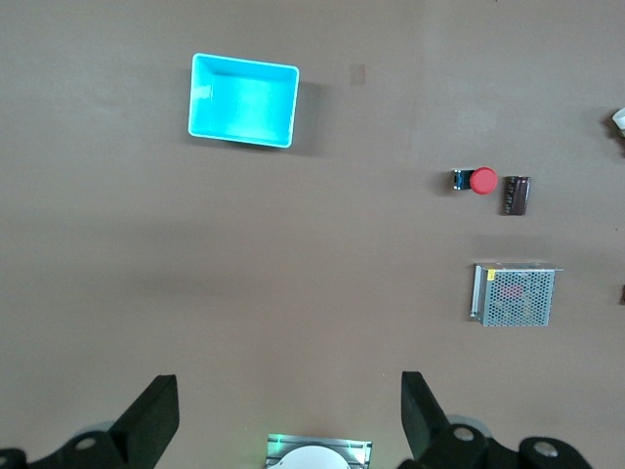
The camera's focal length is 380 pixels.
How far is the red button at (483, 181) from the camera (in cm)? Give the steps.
Actual span ≈ 3.9 cm
Edges: (470, 181), (497, 181)
Apparent span = 497 - 470 = 27 px
Distance from the camera = focal length * actual span / apparent span = 380 * 3.9 / 27 = 54.9 cm
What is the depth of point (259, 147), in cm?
59.5
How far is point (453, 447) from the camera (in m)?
0.098
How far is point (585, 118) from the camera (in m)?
0.589
